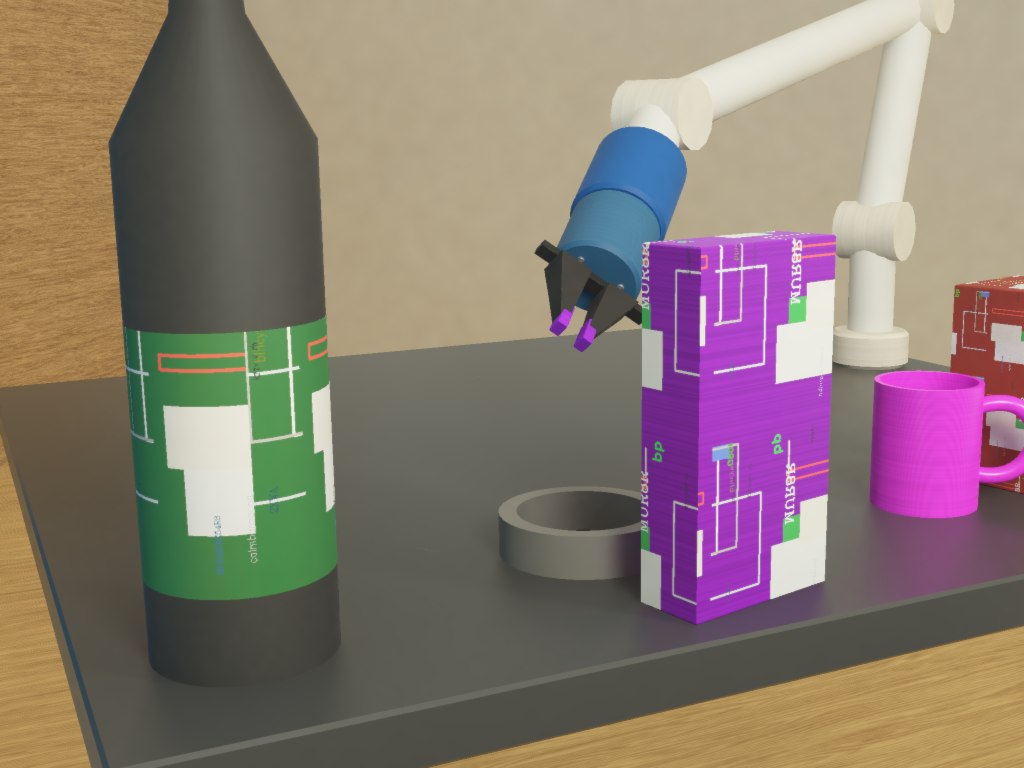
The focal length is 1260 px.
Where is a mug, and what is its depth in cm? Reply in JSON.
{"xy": [933, 443], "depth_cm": 75.3}
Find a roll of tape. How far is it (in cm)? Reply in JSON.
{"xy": [568, 545], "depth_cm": 66.4}
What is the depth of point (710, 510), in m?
0.596
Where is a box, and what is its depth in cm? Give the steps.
Pixel: (735, 419)
Endpoints: (737, 610), (739, 234)
Apparent size = √((739 − 737)² + (610 − 234)²) = 376 px
True size ≈ 18.4 cm
Distance from the camera = focal length × true size ÷ apparent size = 1260 × 18.4 ÷ 376 = 61.7 cm
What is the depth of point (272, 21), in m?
4.623
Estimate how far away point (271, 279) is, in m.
0.519
